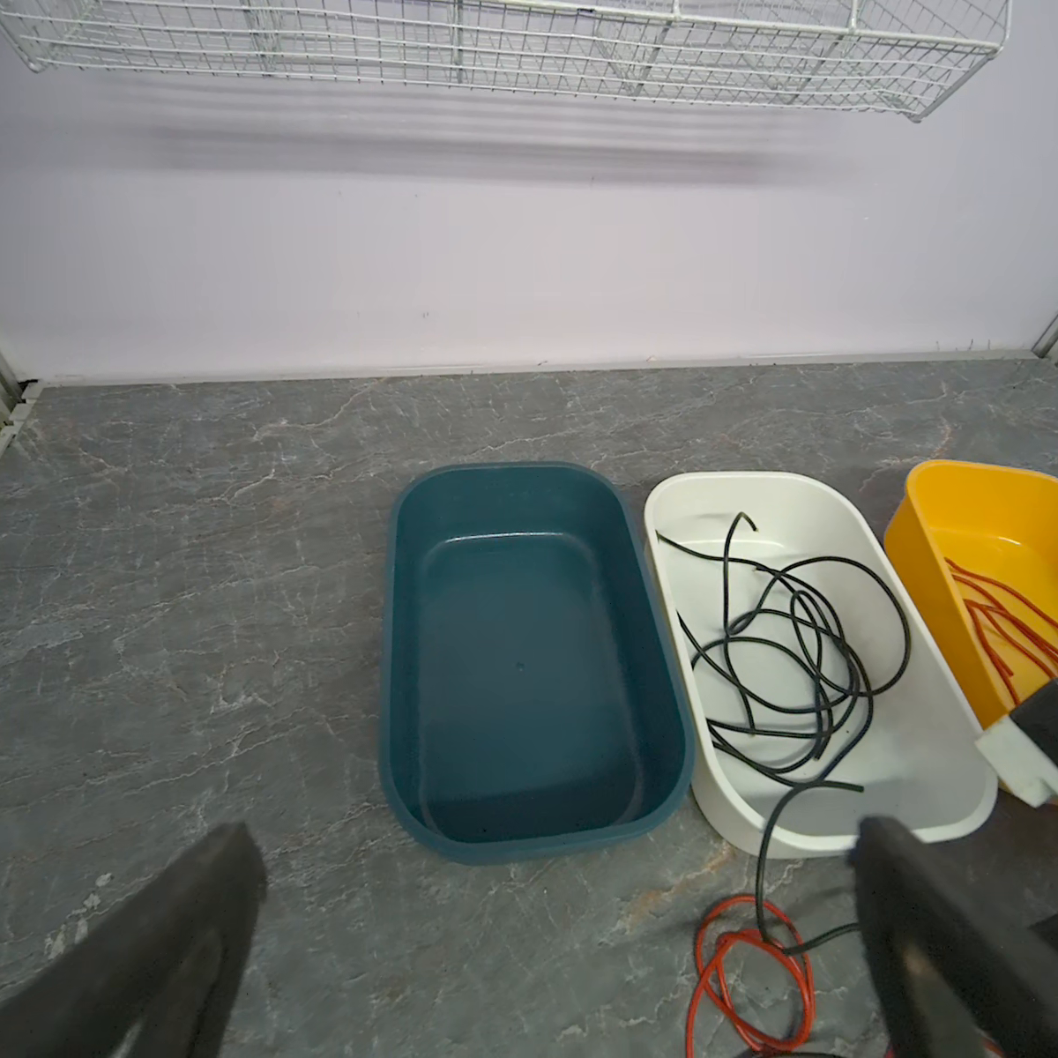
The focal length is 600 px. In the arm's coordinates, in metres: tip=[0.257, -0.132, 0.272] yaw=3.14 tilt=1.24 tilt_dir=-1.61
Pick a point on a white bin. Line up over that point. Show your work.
White bin: at (918, 765)
Spot straight below the gripper: (484, 1046)
Error right in the image ≈ 0.258 m
Error up in the image ≈ 0.121 m
Image right, in the arm's axes = (cos(yaw), sin(yaw)) = (cos(3.14), sin(3.14)) = (-1.000, 0.002)
Image up, in the arm's axes = (-sin(yaw), cos(yaw)) = (-0.002, -1.000)
Move = error right × image right + error up × image up = 0.258 × (-1.000, 0.002) + 0.121 × (-0.002, -1.000) = (-0.258, -0.120) m
Target = tip + move = (0.257, -0.132) + (-0.258, -0.120) = (-0.001, -0.252) m
Distance to move = √((-0.258)² + (-0.120)²) = 0.285 m
Lined up before the move (within 0.02 m)? 0.285 ≥ 0.02, so no
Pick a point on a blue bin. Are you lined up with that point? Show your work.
Blue bin: at (536, 718)
Spot straight below the gripper: (484, 1046)
Error right in the image ≈ 0.025 m
Error up in the image ≈ 0.151 m
Image right, in the arm's axes = (cos(yaw), sin(yaw)) = (cos(3.14), sin(3.14)) = (-1.000, 0.002)
Image up, in the arm's axes = (-sin(yaw), cos(yaw)) = (-0.002, -1.000)
Move = error right × image right + error up × image up = 0.025 × (-1.000, 0.002) + 0.151 × (-0.002, -1.000) = (-0.025, -0.151) m
Target = tip + move = (0.257, -0.132) + (-0.025, -0.151) = (0.232, -0.283) m
Distance to move = √((-0.025)² + (-0.151)²) = 0.153 m
Lined up (within 0.02 m)? 0.153 ≥ 0.02, so no
